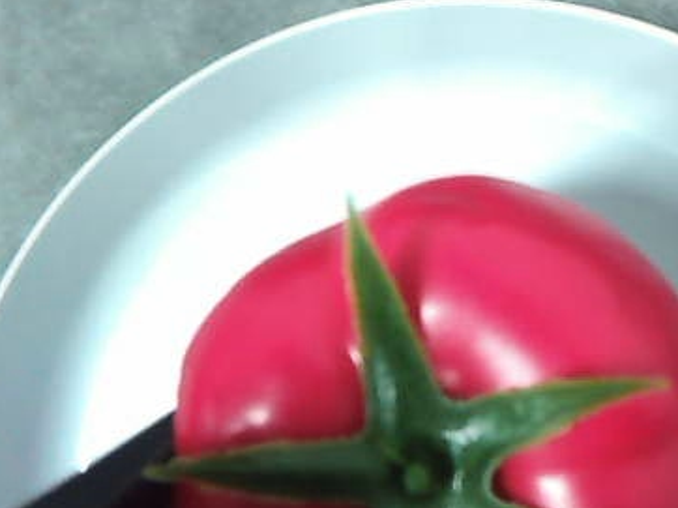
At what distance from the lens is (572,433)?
0.081 metres

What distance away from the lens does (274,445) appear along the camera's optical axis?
86 millimetres

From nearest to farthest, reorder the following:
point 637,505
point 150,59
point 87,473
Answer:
point 637,505 < point 87,473 < point 150,59

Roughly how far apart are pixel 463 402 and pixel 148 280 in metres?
0.102

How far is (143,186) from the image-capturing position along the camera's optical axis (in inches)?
6.58

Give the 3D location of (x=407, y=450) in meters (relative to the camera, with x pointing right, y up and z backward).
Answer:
(0.007, -0.019, -0.084)

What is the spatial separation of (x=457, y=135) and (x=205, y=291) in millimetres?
58

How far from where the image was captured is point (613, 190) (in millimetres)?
146

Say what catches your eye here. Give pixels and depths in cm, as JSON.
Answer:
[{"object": "green star-shaped stem", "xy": [416, 469], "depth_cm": 8.3}]

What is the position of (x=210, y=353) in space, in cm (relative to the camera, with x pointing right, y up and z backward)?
(-1.4, -1.1, -9.8)

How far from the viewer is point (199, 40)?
181 mm

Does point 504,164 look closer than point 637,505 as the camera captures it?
No

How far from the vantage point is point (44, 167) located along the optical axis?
0.191 meters

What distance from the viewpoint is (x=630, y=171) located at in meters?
0.145

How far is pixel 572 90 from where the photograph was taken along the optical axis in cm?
14.5

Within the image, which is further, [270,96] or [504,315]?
[270,96]
